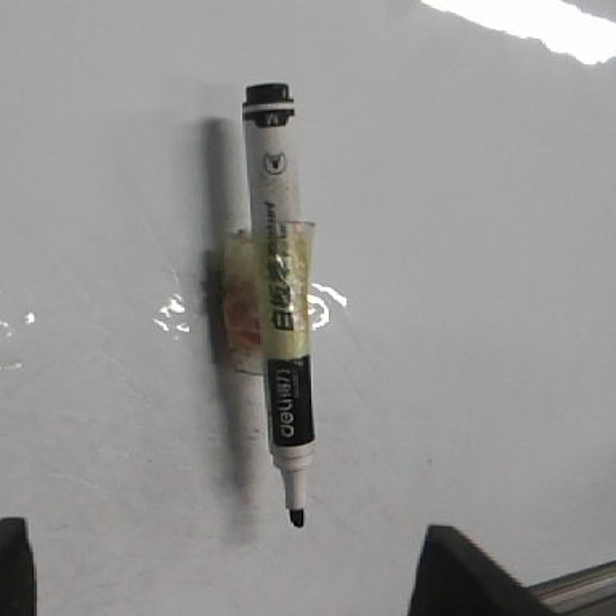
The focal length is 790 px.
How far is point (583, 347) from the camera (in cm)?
38.4
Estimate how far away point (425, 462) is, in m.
0.328
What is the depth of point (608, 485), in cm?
42.0
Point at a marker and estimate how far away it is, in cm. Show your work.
Position in the image: (281, 233)
Edges: (269, 83), (304, 512)
Apparent span = sqrt((304 - 269)**2 + (512 - 83)**2) = 430 px
Physical span ~ 13.2 cm
Depth = focal length * physical span / apparent span = 790 * 13.2 / 430 = 24.3 cm
